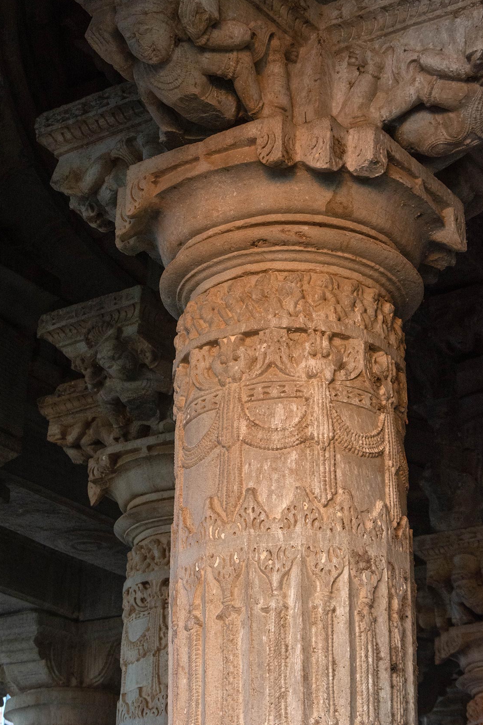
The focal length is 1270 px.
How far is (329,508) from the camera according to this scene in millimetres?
3689

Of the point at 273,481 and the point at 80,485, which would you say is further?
the point at 80,485

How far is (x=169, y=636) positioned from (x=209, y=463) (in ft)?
1.77

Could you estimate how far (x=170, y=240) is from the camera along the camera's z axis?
4.33m

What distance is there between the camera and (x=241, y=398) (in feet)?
12.7

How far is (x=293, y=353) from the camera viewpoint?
390cm

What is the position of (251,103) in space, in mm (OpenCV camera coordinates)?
(33, -852, 4184)

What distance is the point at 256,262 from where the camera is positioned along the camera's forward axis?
161 inches

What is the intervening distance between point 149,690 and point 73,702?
4.86 meters

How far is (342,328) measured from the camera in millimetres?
3967

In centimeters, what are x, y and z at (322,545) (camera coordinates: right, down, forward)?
(23, 52, 363)

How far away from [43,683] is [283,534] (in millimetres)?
7672

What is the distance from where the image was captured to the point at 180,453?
4.06 m

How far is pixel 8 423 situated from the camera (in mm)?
7521

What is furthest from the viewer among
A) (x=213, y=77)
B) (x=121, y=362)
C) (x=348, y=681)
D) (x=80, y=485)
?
(x=80, y=485)

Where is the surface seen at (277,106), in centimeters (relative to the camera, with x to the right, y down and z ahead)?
(12, -84, 420)

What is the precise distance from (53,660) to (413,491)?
4.17 metres

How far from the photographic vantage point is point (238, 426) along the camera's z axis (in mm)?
3817

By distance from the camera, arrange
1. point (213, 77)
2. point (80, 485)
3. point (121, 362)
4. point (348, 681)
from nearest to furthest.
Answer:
point (348, 681)
point (213, 77)
point (121, 362)
point (80, 485)

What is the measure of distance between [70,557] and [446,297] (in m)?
4.66

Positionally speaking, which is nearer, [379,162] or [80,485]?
[379,162]

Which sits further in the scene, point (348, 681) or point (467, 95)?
point (467, 95)

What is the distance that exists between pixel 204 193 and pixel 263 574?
1327mm
